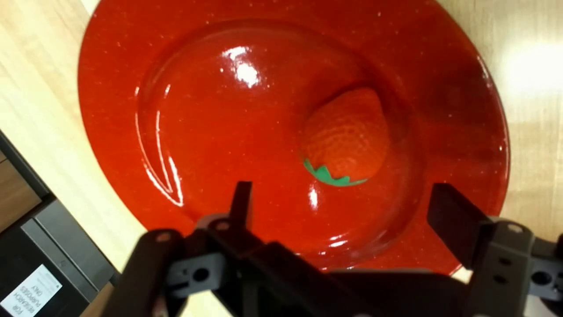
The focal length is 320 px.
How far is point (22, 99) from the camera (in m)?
0.267
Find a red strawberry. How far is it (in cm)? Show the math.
Location: (347, 137)
Edges: (335, 97), (354, 185)
Apparent span = √((354 - 335)² + (185 - 97)²) = 90 px
True span ≈ 4.7 cm
Depth = focal length · true span / apparent span = 320 · 4.7 / 90 = 16.7 cm
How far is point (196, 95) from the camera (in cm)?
20.2
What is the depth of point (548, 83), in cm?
15.0
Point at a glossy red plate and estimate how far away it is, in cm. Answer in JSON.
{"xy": [211, 132], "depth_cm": 22.0}
